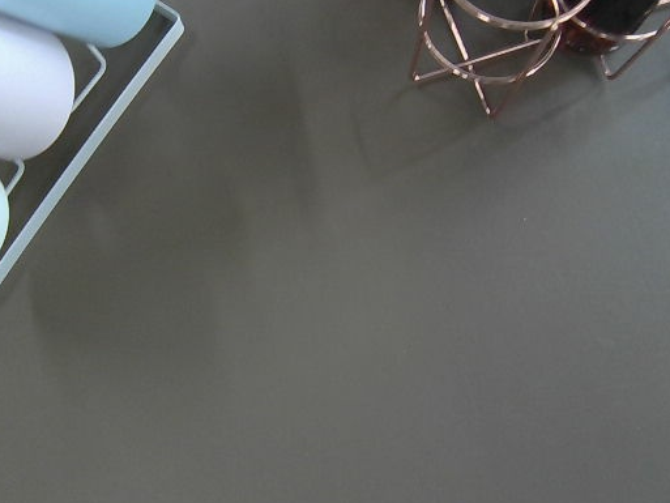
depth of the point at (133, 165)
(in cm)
Its depth is about 40.8 cm.
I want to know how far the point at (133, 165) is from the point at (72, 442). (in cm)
Estimated: 18.1 cm.
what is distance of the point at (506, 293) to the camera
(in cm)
That's 39.7 cm.
